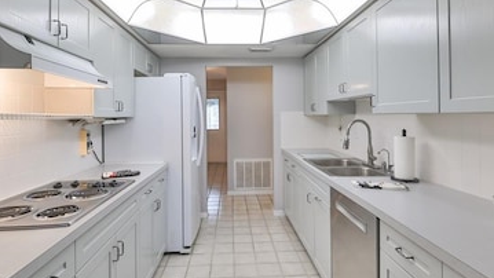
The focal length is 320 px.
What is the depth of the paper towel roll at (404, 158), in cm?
219.3
